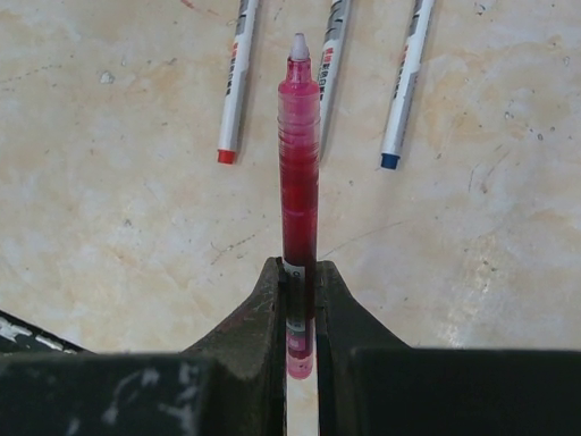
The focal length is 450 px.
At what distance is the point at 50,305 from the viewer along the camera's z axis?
0.959ft

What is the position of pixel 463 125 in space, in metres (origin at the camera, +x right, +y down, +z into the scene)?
(0.095, -0.051, 0.237)

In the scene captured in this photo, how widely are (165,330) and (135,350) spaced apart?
2.4 centimetres

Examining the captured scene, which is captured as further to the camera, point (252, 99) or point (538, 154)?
point (252, 99)

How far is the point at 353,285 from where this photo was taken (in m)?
0.253

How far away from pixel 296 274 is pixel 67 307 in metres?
0.221

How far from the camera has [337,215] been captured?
253 millimetres

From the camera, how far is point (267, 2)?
25.5 centimetres

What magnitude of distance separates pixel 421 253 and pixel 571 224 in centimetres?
8.1

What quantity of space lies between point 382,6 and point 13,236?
0.885ft

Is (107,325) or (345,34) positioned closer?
(345,34)

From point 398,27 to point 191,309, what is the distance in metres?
0.203

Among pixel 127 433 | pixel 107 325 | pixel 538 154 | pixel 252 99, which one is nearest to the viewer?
pixel 127 433

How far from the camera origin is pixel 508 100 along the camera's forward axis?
231 mm

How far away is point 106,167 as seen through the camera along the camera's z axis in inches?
11.03

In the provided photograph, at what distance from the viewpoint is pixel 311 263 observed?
0.127m

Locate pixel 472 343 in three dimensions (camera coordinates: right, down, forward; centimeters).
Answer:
(10.1, 7.0, 24.1)

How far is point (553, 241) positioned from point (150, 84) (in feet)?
0.815

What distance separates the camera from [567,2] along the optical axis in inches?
8.78

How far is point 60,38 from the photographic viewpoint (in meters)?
0.282

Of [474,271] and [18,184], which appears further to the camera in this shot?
[18,184]

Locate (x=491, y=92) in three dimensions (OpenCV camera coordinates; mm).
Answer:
(110, -68, 233)

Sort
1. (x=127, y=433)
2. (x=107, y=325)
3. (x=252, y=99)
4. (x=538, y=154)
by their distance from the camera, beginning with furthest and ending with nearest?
(x=107, y=325) → (x=252, y=99) → (x=538, y=154) → (x=127, y=433)
